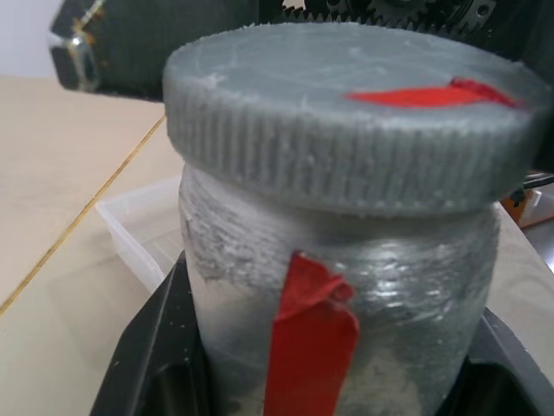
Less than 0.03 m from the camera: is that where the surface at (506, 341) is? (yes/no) no
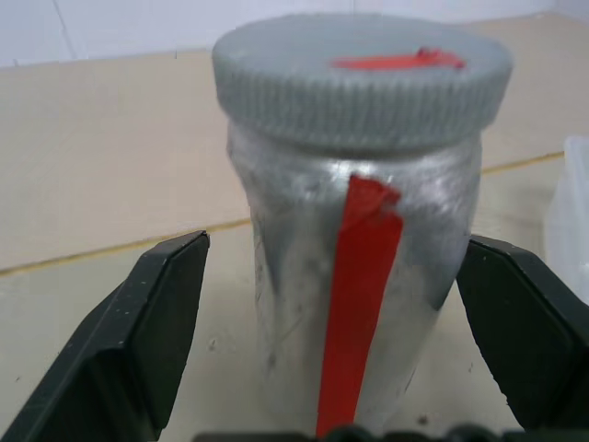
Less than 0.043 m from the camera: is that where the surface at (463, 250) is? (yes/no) no
